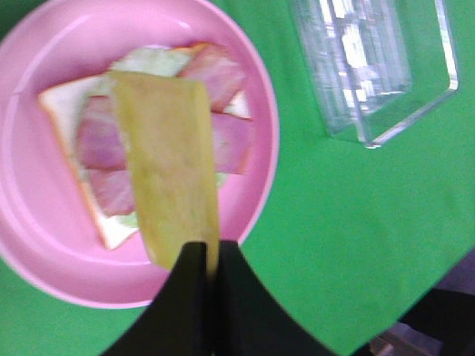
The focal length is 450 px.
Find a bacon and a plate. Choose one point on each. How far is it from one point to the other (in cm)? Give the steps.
Bacon: pixel (212, 66), depth ≈ 31.0 cm
Plate: pixel (25, 198), depth ≈ 27.6 cm
Difference across the image ≈ 14.4 cm
Depth difference = 31.0 - 27.6 = 3.4 cm
Straight-line distance = √(difference across the image² + depth difference²) = √(14.4² + 3.4²) = 14.8 cm
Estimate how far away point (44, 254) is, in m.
0.279
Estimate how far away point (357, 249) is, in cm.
44.5
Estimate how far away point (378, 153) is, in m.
0.450
